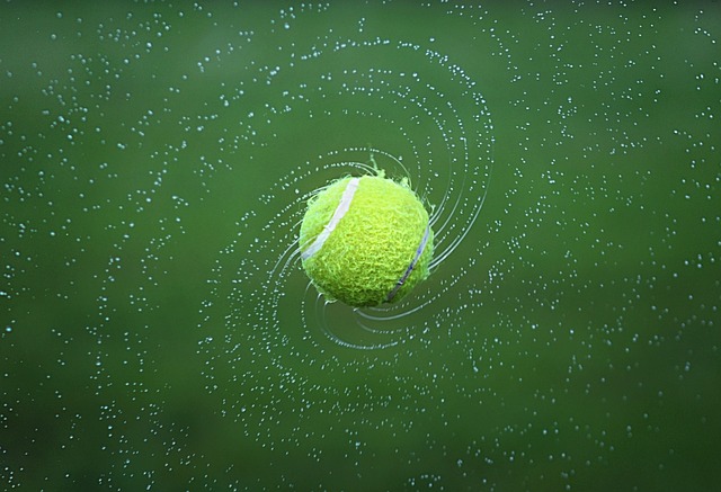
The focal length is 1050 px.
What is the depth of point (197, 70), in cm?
59.3
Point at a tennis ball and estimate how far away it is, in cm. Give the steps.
Pixel: (365, 241)
Opposite edges: (301, 258), (428, 224)
Span in pixels = sqrt((428 - 301)^2 + (258 - 224)^2) = 131 px
True span ≈ 6.6 cm
Depth = focal length * true span / span in pixels = 1050 * 6.6 / 131 = 52.9 cm
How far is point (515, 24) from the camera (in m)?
0.644
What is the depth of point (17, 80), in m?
0.580
